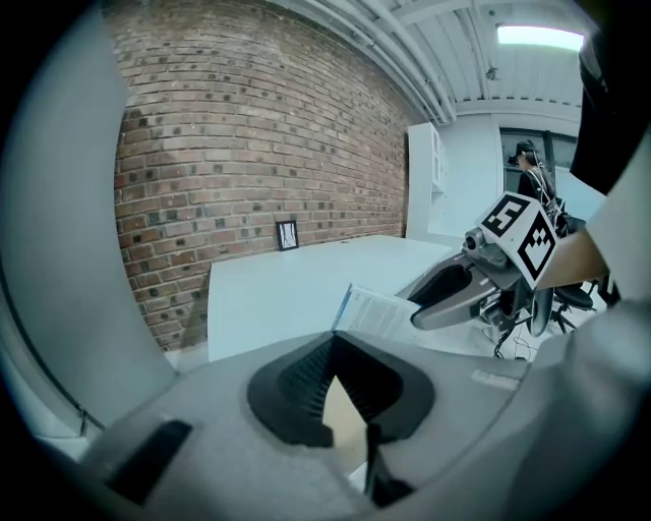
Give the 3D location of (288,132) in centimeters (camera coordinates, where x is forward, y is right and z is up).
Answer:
(66.0, -21.8, 66.0)

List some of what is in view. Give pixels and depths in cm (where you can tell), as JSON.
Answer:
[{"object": "strip light", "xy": [538, 36]}, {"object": "bare brick wall", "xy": [255, 131], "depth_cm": 56.2}]

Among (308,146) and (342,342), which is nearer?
(342,342)

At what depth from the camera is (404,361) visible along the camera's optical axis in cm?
6.3

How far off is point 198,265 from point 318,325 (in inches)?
25.03

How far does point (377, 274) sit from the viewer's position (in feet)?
1.61

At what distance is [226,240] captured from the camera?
61.7 centimetres

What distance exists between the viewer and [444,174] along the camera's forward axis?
162.4 cm

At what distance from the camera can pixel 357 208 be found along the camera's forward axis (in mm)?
1120

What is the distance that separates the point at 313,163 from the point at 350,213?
0.43 meters

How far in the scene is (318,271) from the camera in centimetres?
52.3

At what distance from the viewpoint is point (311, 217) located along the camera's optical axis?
0.89 m

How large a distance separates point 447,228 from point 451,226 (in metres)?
0.07

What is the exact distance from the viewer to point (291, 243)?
2.647 ft

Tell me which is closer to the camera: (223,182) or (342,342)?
(342,342)

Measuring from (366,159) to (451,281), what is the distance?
3.954 feet

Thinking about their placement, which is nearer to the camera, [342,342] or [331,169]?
[342,342]

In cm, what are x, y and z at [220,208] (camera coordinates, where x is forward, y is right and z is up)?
(56.8, -47.7, 21.8)
